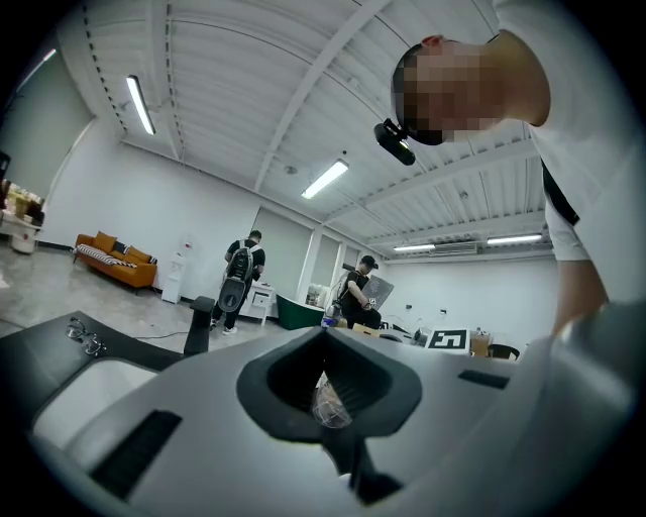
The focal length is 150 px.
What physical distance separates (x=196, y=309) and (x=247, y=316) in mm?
3315

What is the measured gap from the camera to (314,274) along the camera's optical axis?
428.6 cm

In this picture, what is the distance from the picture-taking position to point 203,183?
2739mm

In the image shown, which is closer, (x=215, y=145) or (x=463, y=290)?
(x=215, y=145)

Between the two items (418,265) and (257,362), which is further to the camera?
(418,265)

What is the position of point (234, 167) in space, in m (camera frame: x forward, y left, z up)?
(2.718, 1.891, 1.914)

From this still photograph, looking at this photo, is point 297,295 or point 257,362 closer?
point 257,362

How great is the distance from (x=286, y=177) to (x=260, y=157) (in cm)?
63.7

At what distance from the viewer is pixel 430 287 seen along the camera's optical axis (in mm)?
4007

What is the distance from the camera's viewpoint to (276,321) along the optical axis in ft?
10.870

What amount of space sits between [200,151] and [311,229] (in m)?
3.337

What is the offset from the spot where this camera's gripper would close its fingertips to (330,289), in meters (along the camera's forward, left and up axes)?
(4.346, -0.212, -0.925)

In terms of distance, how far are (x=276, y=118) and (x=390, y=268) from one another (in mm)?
5236

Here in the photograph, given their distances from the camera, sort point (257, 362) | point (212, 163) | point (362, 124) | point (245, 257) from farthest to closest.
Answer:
point (212, 163)
point (245, 257)
point (362, 124)
point (257, 362)

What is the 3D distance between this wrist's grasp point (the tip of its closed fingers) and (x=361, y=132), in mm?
2261

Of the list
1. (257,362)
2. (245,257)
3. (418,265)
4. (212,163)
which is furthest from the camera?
(418,265)

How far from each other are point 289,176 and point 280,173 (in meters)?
0.192

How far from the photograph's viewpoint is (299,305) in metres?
3.007

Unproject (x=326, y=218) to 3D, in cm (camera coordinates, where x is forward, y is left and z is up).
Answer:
(411.0, -9.2, 104.2)

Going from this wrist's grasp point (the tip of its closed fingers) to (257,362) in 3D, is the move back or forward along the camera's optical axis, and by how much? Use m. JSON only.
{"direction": "back", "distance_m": 0.039}

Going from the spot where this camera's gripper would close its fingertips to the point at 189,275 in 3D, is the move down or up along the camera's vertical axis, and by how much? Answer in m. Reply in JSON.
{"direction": "down", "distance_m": 0.343}

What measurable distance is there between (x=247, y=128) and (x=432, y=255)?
5.272 metres

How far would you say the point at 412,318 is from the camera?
4.212 m

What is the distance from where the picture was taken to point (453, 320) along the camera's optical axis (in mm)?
3275

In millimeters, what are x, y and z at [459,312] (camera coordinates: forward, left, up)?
(3209, -3742, -1541)

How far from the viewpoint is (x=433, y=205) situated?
8.166 ft

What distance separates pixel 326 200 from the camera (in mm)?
3404
